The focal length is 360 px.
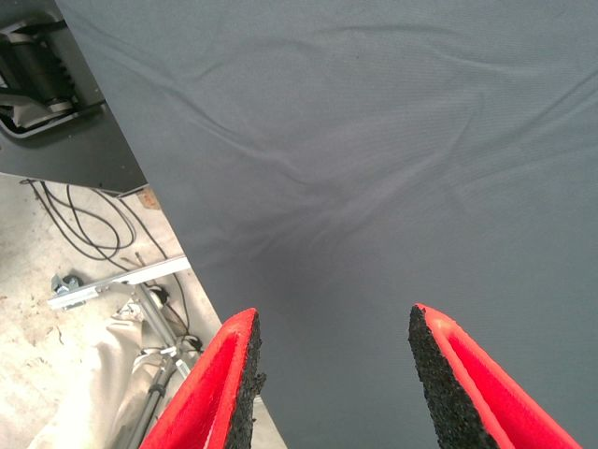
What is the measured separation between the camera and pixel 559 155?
0.319 m

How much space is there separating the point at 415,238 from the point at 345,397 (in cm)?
21.9

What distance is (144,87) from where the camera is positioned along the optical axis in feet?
0.977

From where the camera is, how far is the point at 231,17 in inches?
10.95

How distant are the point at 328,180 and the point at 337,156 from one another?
0.023m

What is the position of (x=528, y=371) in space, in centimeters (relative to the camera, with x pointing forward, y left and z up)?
(42.4, -27.0, -16.8)

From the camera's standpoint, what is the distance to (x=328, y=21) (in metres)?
0.280

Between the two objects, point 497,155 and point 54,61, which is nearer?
point 497,155

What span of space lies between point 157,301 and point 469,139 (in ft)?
4.243

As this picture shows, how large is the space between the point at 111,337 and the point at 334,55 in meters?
1.293

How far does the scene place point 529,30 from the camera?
11.01 inches

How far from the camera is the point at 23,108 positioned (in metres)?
0.730

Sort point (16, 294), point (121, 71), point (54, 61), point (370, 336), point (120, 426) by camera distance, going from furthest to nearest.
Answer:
point (16, 294)
point (120, 426)
point (54, 61)
point (370, 336)
point (121, 71)

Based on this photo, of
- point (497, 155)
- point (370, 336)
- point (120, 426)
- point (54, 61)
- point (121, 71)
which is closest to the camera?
point (121, 71)

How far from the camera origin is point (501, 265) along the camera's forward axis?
14.37 inches

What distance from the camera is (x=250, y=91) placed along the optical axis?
11.80 inches

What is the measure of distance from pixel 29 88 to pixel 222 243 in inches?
28.00

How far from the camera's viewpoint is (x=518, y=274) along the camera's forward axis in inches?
14.56

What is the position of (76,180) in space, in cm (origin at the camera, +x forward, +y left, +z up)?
(90.7, 57.3, 12.9)

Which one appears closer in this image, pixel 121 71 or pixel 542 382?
pixel 121 71

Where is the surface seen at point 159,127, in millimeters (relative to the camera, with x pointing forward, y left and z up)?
(311, 123, 89)

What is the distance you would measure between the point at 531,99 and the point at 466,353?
12.03 inches

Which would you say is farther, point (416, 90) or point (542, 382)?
point (542, 382)
